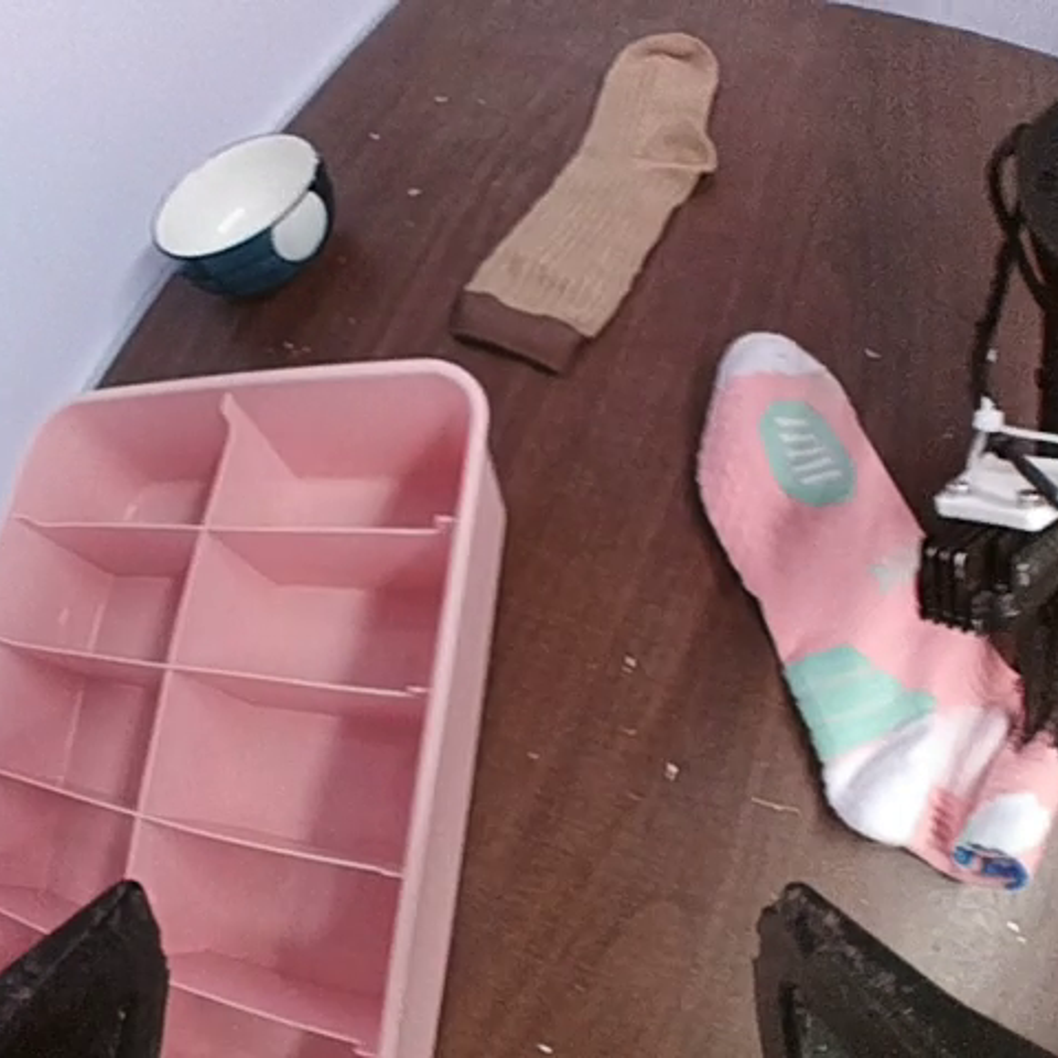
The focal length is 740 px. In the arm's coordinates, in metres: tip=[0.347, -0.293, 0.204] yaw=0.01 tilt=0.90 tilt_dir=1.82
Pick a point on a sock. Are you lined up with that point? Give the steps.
Sock: pixel (907, 699)
Where the gripper would land if lowered vertically: (600, 895)
Gap right in the picture ≈ 0.127 m
Gap up in the picture ≈ 0.063 m
Picture right, in the arm's axes = (cos(yaw), sin(yaw)) = (cos(0.01), sin(0.01)) = (1.000, 0.010)
Picture up, in the arm's axes = (-sin(yaw), cos(yaw)) = (-0.010, 1.000)
Move = gap right × picture right + gap up × picture up = 0.127 × (1.000, 0.010) + 0.063 × (-0.010, 1.000) = (0.126, 0.064) m
Goal = tip + move = (0.347, -0.293) + (0.126, 0.064) = (0.473, -0.229) m
Distance to move = √(0.126² + 0.064²) = 0.141 m
Lined up (within 0.02 m)? 0.141 ≥ 0.02, so no
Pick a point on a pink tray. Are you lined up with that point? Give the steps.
Pink tray: pixel (217, 693)
Where the gripper would land if lowered vertically: (600, 895)
Gap right in the picture ≈ -0.152 m
Gap up in the picture ≈ 0.081 m
Picture right, in the arm's axes = (cos(yaw), sin(yaw)) = (cos(0.01), sin(0.01)) = (1.000, 0.010)
Picture up, in the arm's axes = (-sin(yaw), cos(yaw)) = (-0.010, 1.000)
Move = gap right × picture right + gap up × picture up = -0.152 × (1.000, 0.010) + 0.081 × (-0.010, 1.000) = (-0.153, 0.079) m
Goal = tip + move = (0.347, -0.293) + (-0.153, 0.079) = (0.194, -0.214) m
Distance to move = √((-0.153)² + 0.079²) = 0.172 m
Lined up (within 0.02 m)? 0.172 ≥ 0.02, so no
